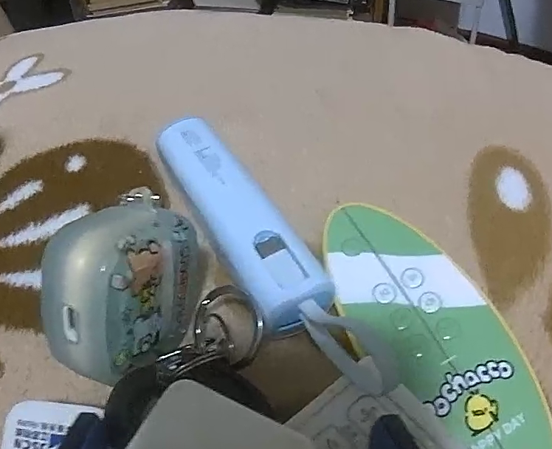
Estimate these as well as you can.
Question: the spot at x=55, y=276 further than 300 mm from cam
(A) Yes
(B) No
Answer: (B) No

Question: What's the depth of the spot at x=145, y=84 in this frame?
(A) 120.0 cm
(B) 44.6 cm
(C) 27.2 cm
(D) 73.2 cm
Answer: (C) 27.2 cm

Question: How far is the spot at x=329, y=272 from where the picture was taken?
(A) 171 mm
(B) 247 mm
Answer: (A) 171 mm

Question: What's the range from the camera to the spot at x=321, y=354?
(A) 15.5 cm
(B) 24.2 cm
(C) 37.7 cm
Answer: (A) 15.5 cm

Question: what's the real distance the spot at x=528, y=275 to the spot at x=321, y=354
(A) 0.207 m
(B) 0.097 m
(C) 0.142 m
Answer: (B) 0.097 m

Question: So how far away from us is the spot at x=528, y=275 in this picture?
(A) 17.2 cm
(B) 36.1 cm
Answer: (A) 17.2 cm

